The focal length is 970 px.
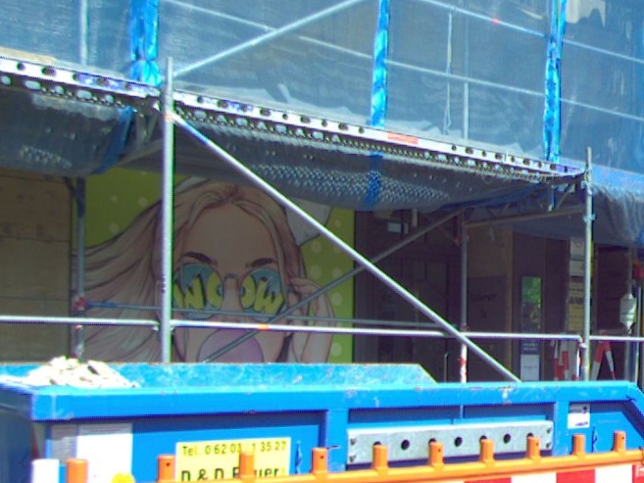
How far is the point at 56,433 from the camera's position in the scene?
308cm

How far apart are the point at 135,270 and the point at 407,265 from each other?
450 centimetres

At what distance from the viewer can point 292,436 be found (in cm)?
347

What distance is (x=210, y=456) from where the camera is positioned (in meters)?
3.32

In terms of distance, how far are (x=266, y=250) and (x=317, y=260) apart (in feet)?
1.61

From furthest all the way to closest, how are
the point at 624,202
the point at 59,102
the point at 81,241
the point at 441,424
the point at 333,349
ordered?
the point at 333,349 → the point at 624,202 → the point at 81,241 → the point at 59,102 → the point at 441,424

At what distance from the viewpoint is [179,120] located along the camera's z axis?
5497 millimetres

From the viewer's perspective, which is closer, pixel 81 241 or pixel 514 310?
pixel 81 241

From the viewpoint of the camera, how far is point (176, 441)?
326 centimetres

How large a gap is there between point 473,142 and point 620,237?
1.85 meters

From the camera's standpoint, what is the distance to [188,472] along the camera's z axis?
10.7ft

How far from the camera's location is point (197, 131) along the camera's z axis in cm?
594

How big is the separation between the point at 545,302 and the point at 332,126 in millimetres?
4527

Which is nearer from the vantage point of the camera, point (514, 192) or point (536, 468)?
point (536, 468)

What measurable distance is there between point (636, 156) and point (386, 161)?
2.43 meters

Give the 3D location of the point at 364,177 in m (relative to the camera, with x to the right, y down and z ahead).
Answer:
(0.29, -0.40, 6.52)

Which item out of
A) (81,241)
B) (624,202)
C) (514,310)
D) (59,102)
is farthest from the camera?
(514,310)

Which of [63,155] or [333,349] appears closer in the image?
[63,155]

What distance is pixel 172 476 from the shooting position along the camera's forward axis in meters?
3.23

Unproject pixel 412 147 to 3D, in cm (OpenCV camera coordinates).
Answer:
(58, -57, 624)

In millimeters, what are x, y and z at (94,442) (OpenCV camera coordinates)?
(-684, 600, 3148)

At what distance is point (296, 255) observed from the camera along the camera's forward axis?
852 centimetres

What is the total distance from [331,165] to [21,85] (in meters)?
1.85
